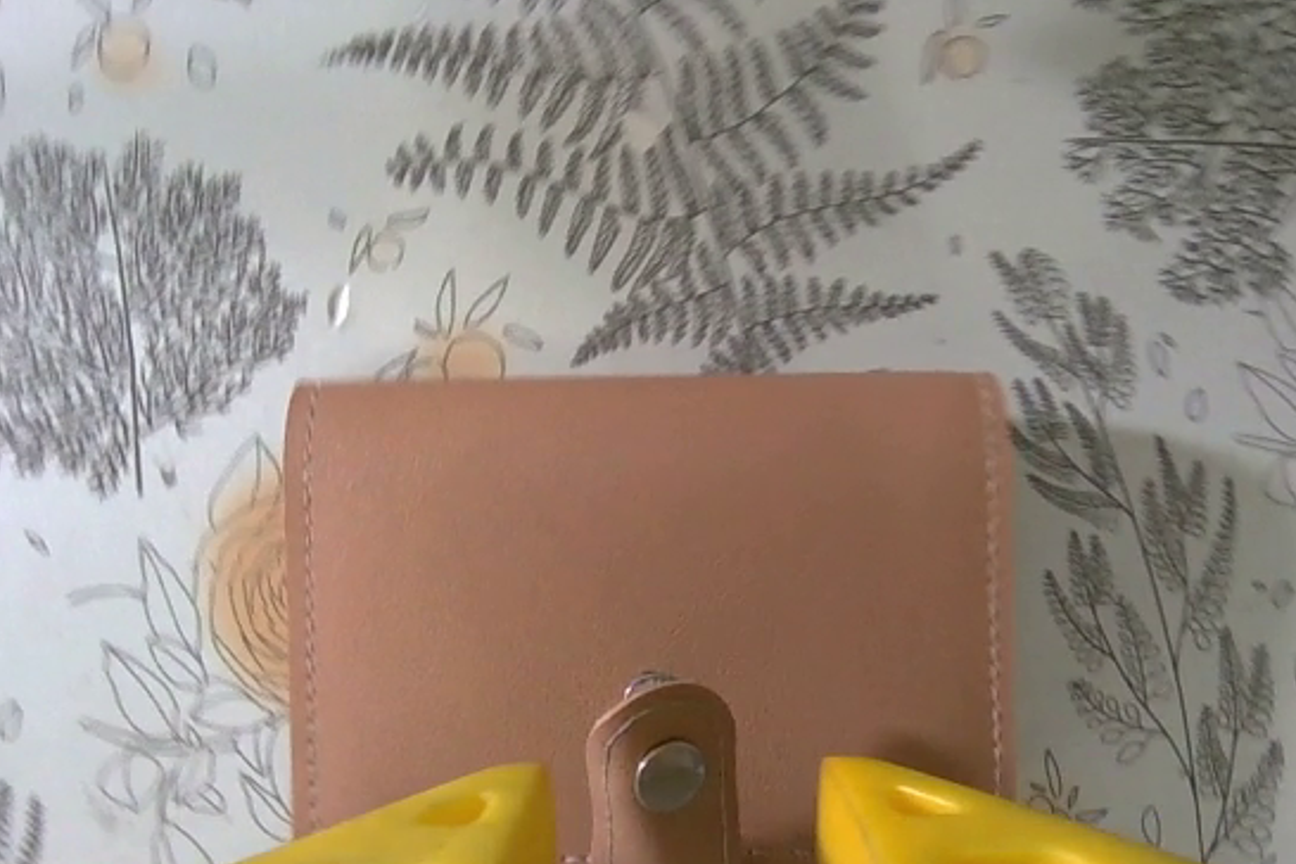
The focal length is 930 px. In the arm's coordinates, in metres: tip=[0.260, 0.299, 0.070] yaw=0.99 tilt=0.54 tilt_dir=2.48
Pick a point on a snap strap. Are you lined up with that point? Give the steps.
Snap strap: at (663, 798)
Spot straight below the gripper: (676, 754)
Gap right in the image ≈ -0.001 m
Gap up in the image ≈ -0.006 m
Image right, in the arm's axes = (cos(yaw), sin(yaw)) = (cos(0.99), sin(0.99)) = (0.549, 0.836)
Image up, in the arm's axes = (-sin(yaw), cos(yaw)) = (-0.836, 0.549)
Move = gap right × image right + gap up × image up = -0.001 × (0.549, 0.836) + (-0.006) × (-0.836, 0.549) = (0.004, -0.004) m
New position = tip + move = (0.260, 0.299) + (0.004, -0.004) = (0.264, 0.295) m
Length of the move = √(0.004² + (-0.004)²) = 0.006 m
Lined up (within 0.02 m)? 0.006 < 0.02, so yes
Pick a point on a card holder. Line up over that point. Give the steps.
Card holder: at (649, 575)
Spot straight below the gripper: (676, 754)
Gap right in the image ≈ -0.003 m
Gap up in the image ≈ 0.022 m
Image right, in the arm's axes = (cos(yaw), sin(yaw)) = (cos(0.99), sin(0.99)) = (0.549, 0.836)
Image up, in the arm's axes = (-sin(yaw), cos(yaw)) = (-0.836, 0.549)
Move = gap right × image right + gap up × image up = -0.003 × (0.549, 0.836) + 0.022 × (-0.836, 0.549) = (-0.020, 0.010) m
New position = tip + move = (0.260, 0.299) + (-0.020, 0.010) = (0.240, 0.309) m
Length of the move = √((-0.020)² + 0.010²) = 0.022 m
Lined up before the move (within 0.02 m)? 0.022 ≥ 0.02, so no
